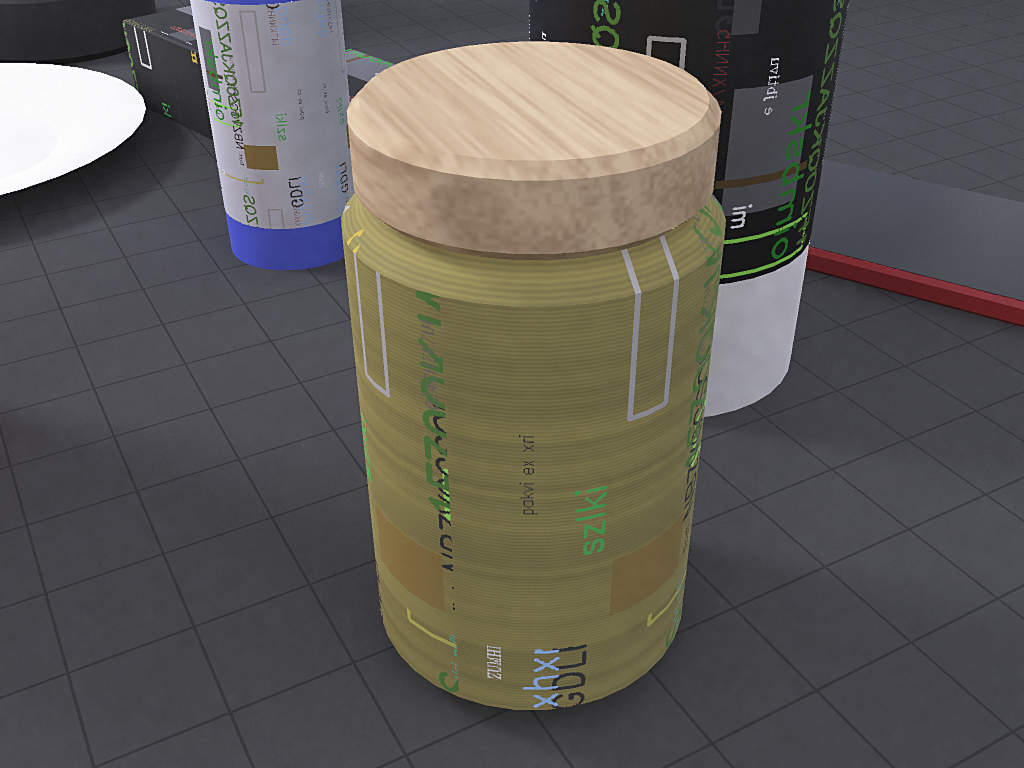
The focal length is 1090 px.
Q: Would you say point (x=523, y=636) sits under 10 in away from the camera? Return a boolean.
A: True
Q: Distance from camera: which is greater, point (x=390, y=762) or the jar at (x=532, y=358)? Tell me briefly.
A: Point (x=390, y=762) is the farther one.
Q: Please tell me the depth of point (x=778, y=568) as seen from the camera. Tell me briefly.
A: It's about 9.5 in away.
Q: How far from the camera would you say point (x=396, y=71) is? Tell me briefly.
A: Its depth is about 7.0 in.
Q: the depth at point (x=796, y=6)? Tell me briefly.
A: 9.2 in or so.
Q: Estimate the distance from the camera to point (x=649, y=410). Tell me briefly.
A: The depth is 6.7 in.
